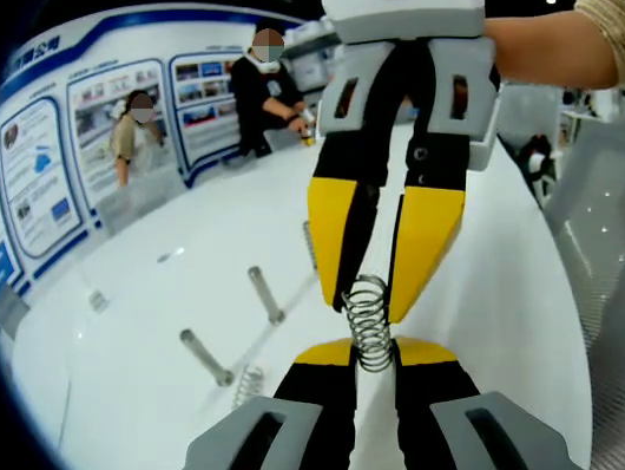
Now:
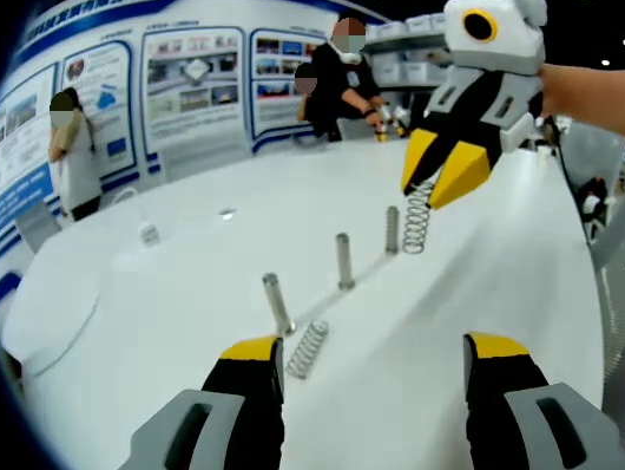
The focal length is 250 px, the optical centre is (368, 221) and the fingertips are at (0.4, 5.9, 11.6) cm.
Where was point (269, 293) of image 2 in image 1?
[191, 349]
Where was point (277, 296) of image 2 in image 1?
[201, 351]
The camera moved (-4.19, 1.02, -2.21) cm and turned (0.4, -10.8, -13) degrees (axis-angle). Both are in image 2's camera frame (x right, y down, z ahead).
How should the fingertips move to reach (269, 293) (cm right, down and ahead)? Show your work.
Match in image 1: (191, 349)
Lens distortion: too large to triangulate
Depth ~ 16.8 cm
Right of the camera ~ -7.3 cm
Down from the camera ~ 5.3 cm
From the fingertips = (right, down, depth) - fingertips = (-7.3, 5.3, 16.8) - (0.4, 5.9, 11.6) = (-7.7, -0.6, 5.2) cm
Between the fingers? no
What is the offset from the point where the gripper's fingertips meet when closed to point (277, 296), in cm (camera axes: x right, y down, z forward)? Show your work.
Match in image 1: (201, 351)
Lens distortion: too large to triangulate
Depth ~ 17.2 cm
Right of the camera ~ -6.8 cm
Down from the camera ~ 5.7 cm
From the fingertips = (right, down, depth) - fingertips = (-6.8, 5.7, 17.2) - (0.4, 5.9, 11.6) = (-7.2, -0.2, 5.6) cm
Between the fingers? no
